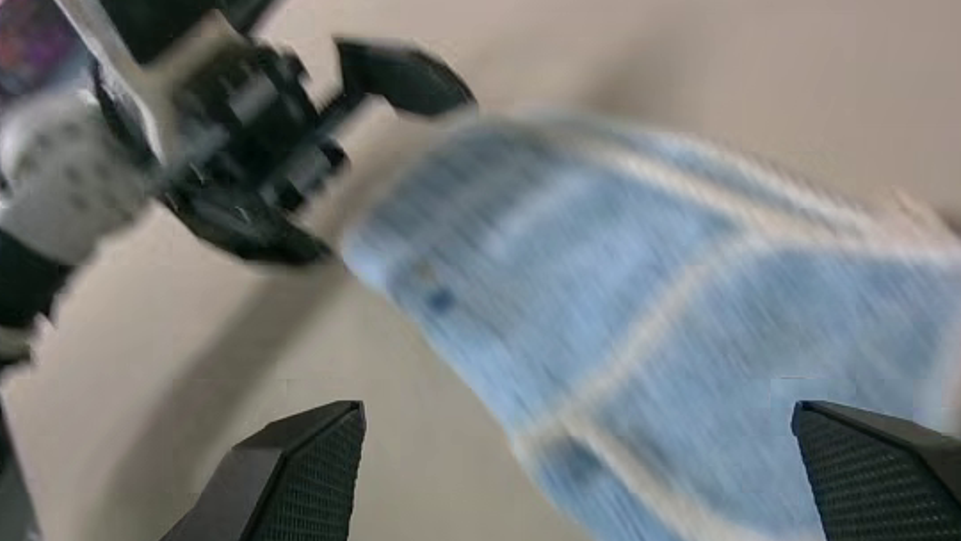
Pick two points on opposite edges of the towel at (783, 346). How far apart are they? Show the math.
Actual size ≈ 12.9 cm
Edge pixels: (598, 540), (919, 206)
Apparent size = √((919 − 598)² + (540 − 206)²) = 463 px
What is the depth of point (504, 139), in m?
0.312
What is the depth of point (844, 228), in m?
0.202
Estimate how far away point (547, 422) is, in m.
0.226
